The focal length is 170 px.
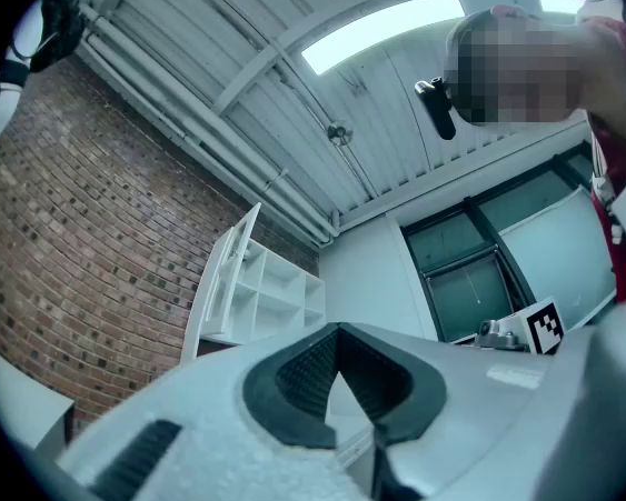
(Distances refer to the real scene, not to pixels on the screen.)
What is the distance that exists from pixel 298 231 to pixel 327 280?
722mm

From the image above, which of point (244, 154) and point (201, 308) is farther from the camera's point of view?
point (244, 154)

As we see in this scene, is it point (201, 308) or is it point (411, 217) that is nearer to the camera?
point (201, 308)

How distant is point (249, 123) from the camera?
132.6 centimetres

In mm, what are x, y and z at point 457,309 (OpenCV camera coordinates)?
(1435, 617, 1290)

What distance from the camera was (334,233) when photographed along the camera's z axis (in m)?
1.985

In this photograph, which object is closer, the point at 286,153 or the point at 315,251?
the point at 286,153

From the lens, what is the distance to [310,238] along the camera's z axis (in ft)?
6.840

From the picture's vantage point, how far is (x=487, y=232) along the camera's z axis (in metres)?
1.270

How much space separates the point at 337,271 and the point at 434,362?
1998mm

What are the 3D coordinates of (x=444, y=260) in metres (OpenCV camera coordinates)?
(1.410, 0.121, 1.500)

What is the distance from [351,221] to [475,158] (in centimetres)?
175.5

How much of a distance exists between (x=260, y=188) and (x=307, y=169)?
597mm

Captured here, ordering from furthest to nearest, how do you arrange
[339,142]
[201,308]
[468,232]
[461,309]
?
[468,232] → [461,309] → [339,142] → [201,308]

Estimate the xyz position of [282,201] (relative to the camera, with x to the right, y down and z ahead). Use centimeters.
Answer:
(-30.2, -48.4, 162.4)

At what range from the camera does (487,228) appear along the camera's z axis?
1.268 meters

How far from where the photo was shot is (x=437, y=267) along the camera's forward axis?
1511mm

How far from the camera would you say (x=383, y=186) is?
1.873 metres

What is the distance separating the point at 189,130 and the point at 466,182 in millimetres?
2815

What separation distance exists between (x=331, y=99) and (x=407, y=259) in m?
1.676

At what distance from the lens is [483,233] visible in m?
1.357

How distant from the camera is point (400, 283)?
1467mm

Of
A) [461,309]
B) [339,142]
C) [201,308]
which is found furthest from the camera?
[461,309]
